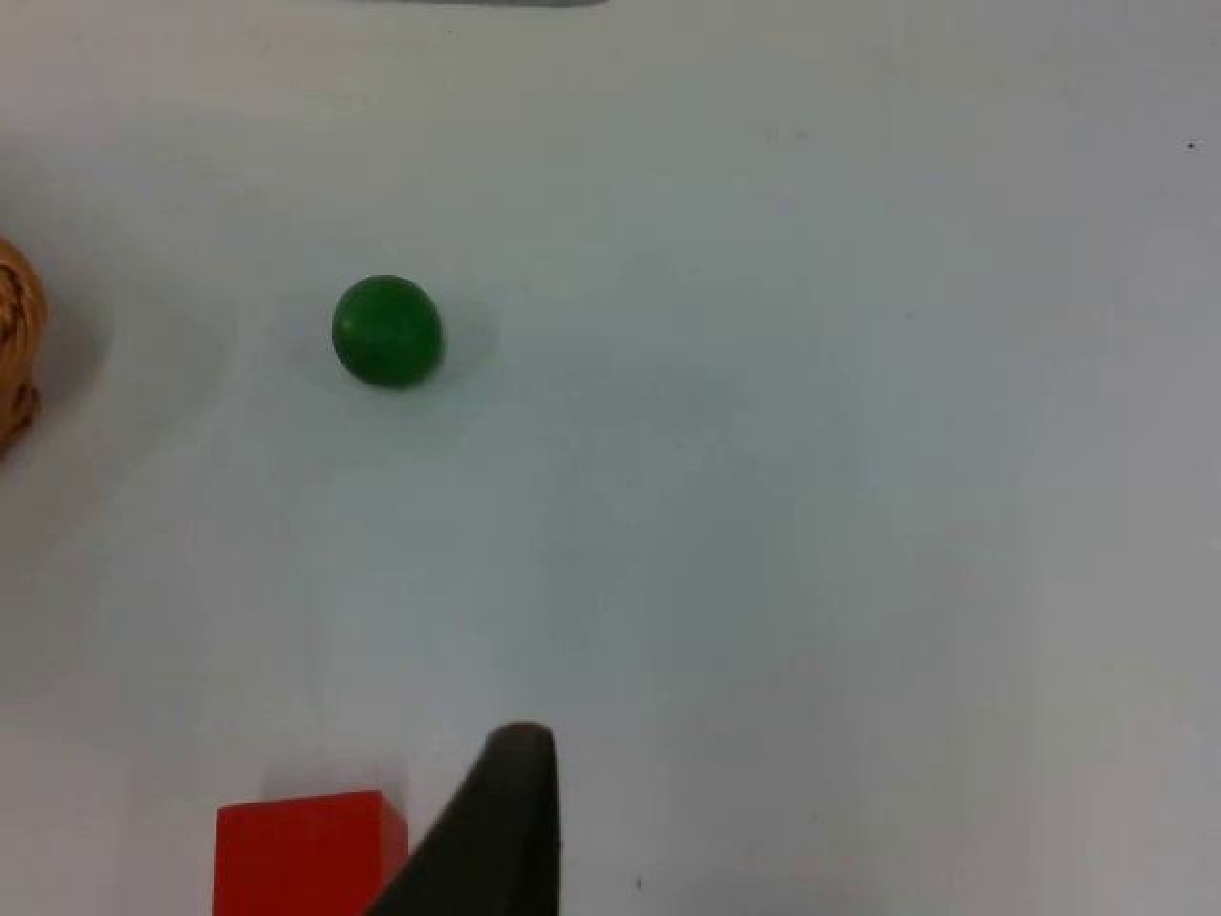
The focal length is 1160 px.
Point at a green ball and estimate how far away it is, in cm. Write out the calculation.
Position in the image: (388, 334)
Opposite edges: (388, 275), (388, 386)
Apparent size = 386 - 275 = 111 px
Actual size ≈ 4.4 cm
Distance from the camera = focal length * actual size / apparent size = 1160 * 4.4 / 111 = 46.0 cm
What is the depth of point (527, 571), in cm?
44.1
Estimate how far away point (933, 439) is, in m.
0.464
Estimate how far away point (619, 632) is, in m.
0.428
